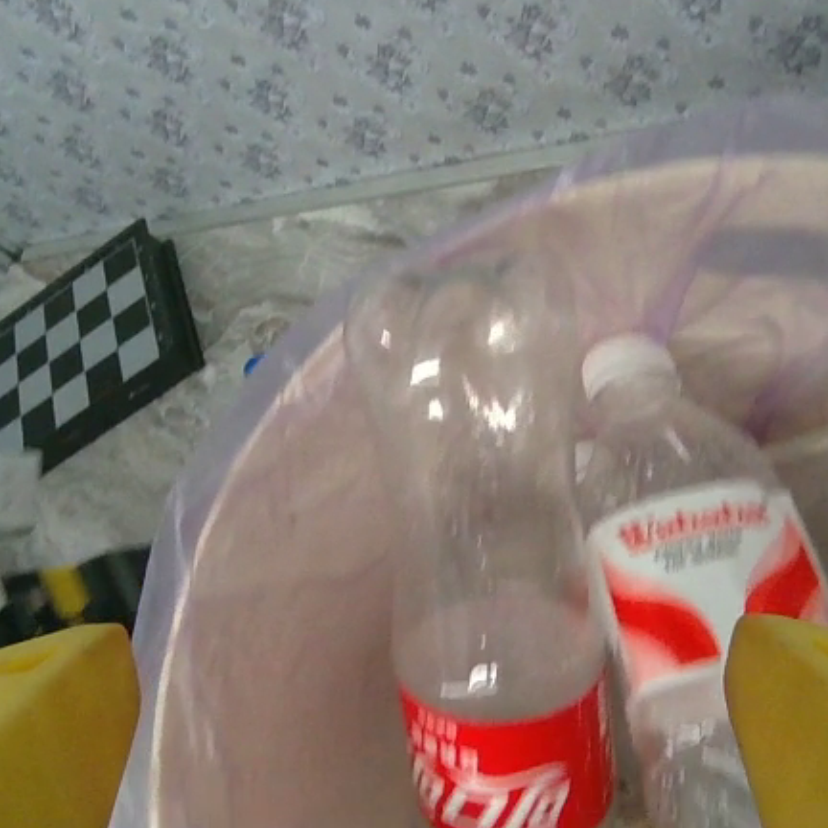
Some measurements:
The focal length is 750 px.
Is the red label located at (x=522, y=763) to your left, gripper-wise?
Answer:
No
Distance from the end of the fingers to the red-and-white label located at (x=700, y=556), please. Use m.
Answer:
0.127 m
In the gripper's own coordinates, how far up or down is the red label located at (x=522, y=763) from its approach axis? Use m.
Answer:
0.104 m down
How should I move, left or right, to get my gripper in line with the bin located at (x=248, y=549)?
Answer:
Left
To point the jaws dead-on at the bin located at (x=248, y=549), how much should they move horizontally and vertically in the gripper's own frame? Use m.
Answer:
0.054 m left and 0.071 m down
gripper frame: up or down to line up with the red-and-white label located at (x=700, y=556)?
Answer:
Down
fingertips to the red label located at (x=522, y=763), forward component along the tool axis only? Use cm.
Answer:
6.4 cm
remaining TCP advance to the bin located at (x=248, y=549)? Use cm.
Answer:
11.2 cm
